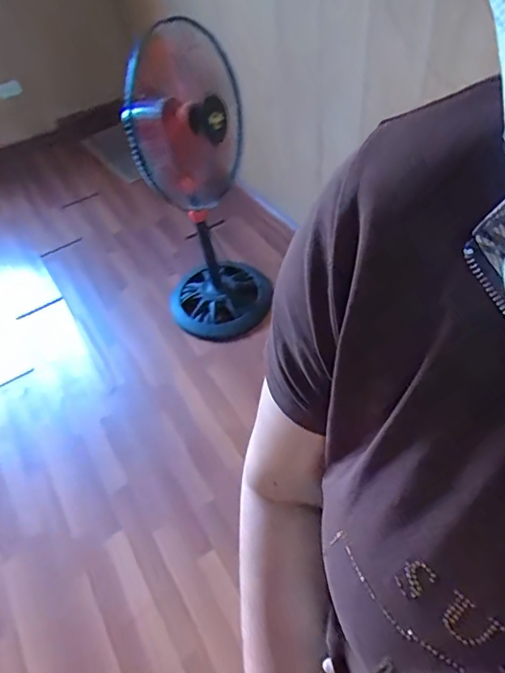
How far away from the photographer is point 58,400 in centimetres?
155.3

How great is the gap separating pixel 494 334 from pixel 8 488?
1478 millimetres

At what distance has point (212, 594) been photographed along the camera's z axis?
1.18 m

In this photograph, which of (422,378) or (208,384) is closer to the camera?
(422,378)

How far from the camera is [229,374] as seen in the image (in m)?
1.58

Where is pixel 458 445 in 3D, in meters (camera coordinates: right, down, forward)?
(0.085, 0.045, 0.194)

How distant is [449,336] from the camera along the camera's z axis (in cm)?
18.8

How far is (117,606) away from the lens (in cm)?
111.9

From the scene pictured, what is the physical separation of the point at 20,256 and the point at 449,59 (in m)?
1.70

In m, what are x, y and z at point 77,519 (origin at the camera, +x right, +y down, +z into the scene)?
(-0.498, 0.521, 1.329)

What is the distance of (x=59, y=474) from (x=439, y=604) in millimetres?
1382

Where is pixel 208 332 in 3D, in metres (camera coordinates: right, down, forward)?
(-0.157, -0.016, 1.665)

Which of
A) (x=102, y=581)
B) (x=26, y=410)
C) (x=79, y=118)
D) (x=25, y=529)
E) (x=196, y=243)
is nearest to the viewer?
(x=102, y=581)

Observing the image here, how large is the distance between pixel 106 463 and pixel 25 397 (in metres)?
0.42

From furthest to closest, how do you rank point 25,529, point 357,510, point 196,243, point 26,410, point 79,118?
point 79,118 > point 196,243 > point 26,410 > point 25,529 > point 357,510

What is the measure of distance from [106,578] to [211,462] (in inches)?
15.78

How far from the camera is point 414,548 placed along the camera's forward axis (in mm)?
211

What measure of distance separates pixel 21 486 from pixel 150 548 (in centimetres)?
44.8

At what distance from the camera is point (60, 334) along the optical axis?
1.67m

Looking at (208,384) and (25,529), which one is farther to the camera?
(208,384)

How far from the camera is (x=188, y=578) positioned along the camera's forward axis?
119.6 centimetres

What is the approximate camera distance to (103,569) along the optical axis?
3.793 feet

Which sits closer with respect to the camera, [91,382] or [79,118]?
[91,382]
